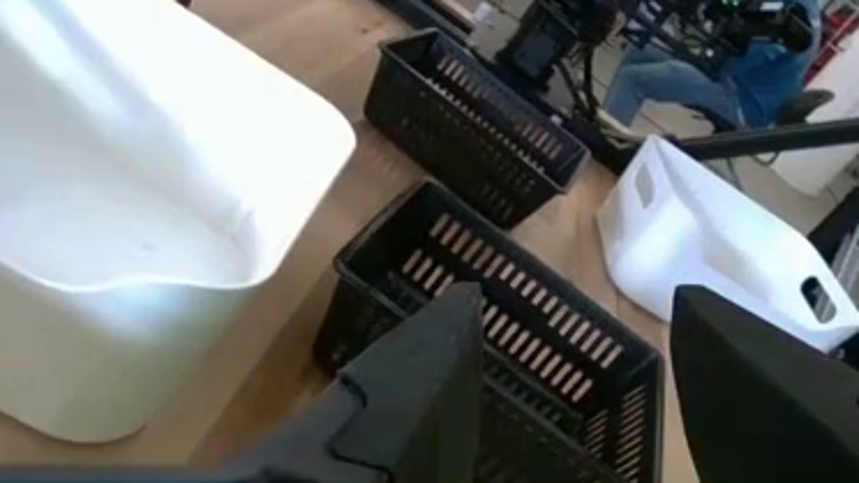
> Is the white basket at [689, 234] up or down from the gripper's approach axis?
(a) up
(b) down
b
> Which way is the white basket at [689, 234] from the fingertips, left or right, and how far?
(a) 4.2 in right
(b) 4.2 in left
a
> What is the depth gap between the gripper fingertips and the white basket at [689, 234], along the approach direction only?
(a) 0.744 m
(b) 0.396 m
b
